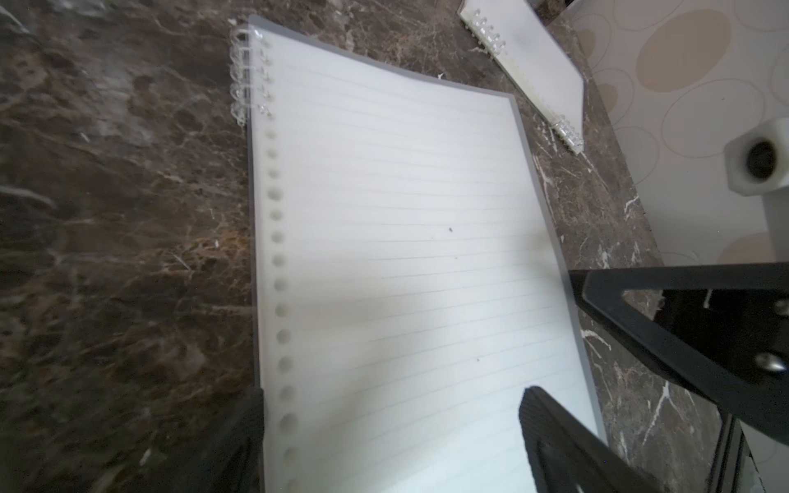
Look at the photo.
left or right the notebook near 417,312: right
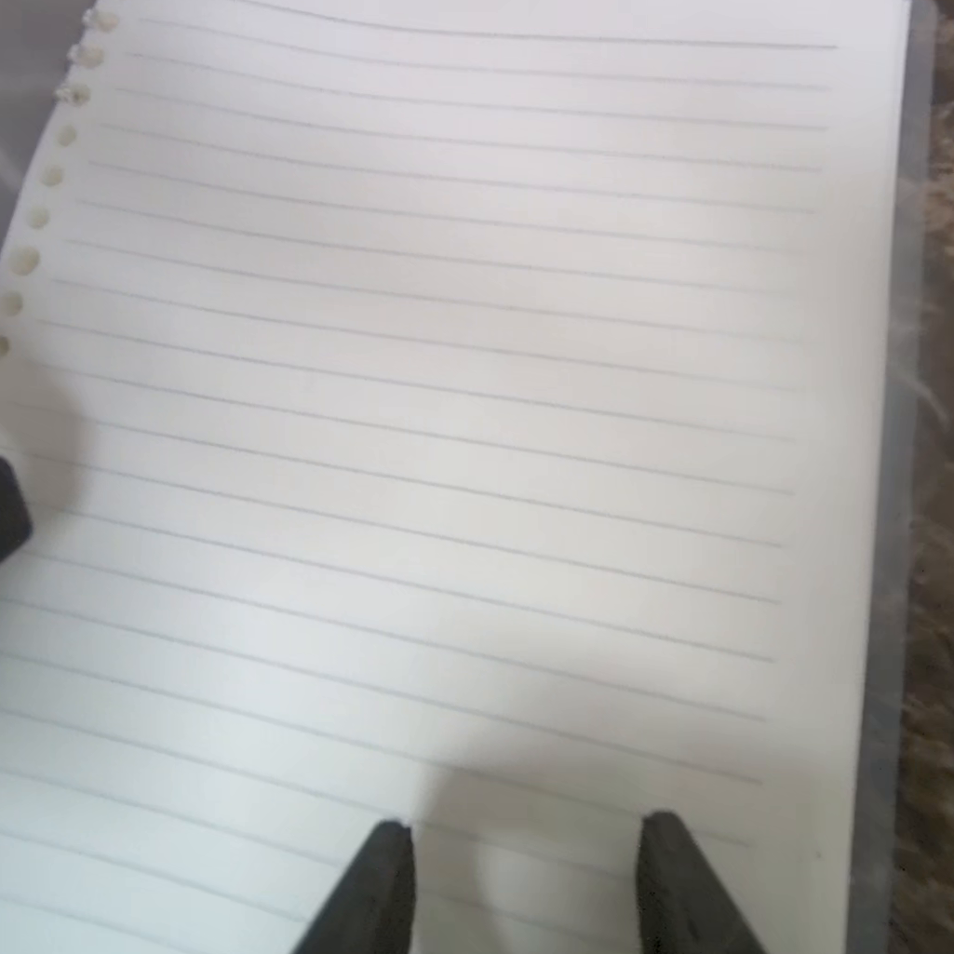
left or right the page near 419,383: left
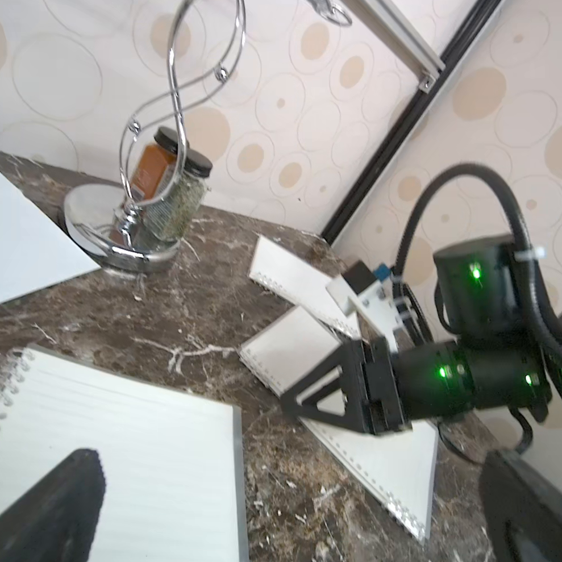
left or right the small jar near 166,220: left
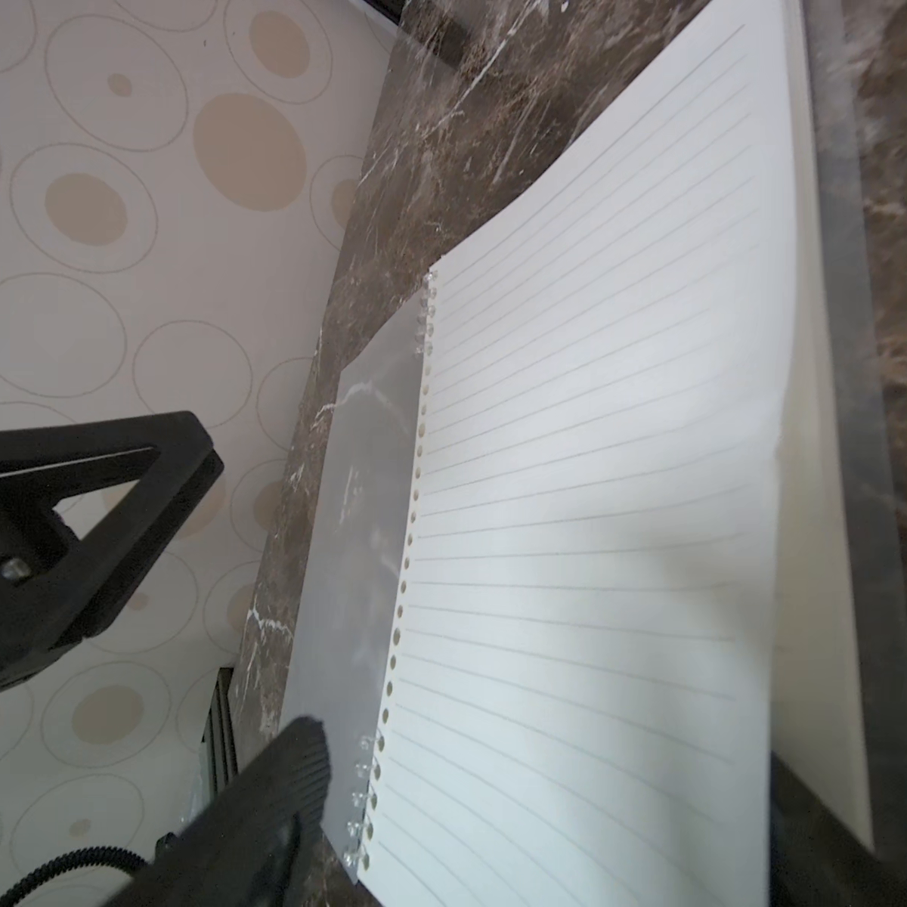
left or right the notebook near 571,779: right
